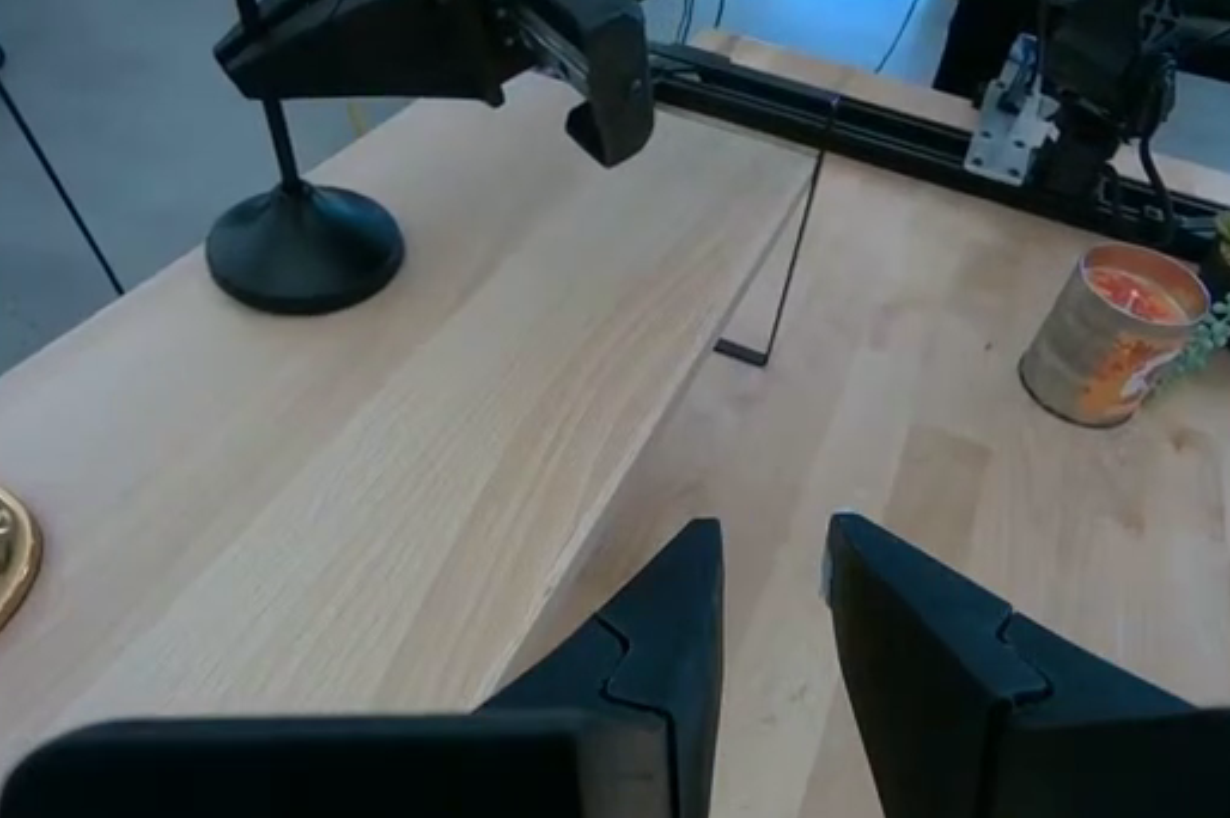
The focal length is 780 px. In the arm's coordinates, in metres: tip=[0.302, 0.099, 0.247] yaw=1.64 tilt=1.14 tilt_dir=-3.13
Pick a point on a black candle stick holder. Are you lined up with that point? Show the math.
Black candle stick holder: at (305, 242)
Spot straight below the gripper: (690, 803)
Gap right in the picture ≈ -0.143 m
Gap up in the picture ≈ 0.175 m
Picture right, in the arm's axes = (cos(yaw), sin(yaw)) = (cos(1.64), sin(1.64)) = (-0.069, 0.998)
Picture up, in the arm's axes = (-sin(yaw), cos(yaw)) = (-0.998, -0.069)
Move = gap right × picture right + gap up × picture up = -0.143 × (-0.069, 0.998) + 0.175 × (-0.998, -0.069) = (-0.165, -0.155) m
New position = tip + move = (0.302, 0.099) + (-0.165, -0.155) = (0.137, -0.056) m
Length of the move = √((-0.165)² + (-0.155)²) = 0.226 m
Lined up (within 0.02 m)? 0.226 ≥ 0.02, so no
